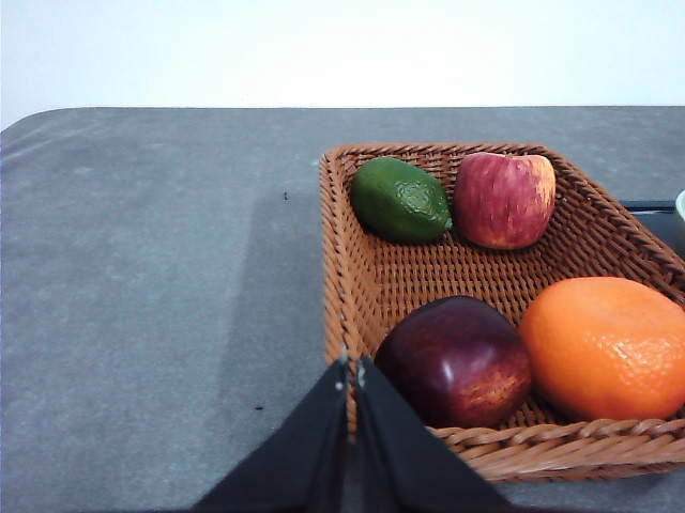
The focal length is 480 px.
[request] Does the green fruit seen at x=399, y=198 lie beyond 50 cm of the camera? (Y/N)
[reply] N.
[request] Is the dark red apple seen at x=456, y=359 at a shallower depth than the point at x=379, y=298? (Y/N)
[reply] Y.
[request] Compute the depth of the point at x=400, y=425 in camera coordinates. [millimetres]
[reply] 91 mm.
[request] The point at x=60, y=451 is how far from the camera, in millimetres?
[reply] 234 mm.
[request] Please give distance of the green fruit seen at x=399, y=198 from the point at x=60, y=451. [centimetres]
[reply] 24.8 cm.
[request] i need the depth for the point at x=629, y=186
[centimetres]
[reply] 50.0 cm.
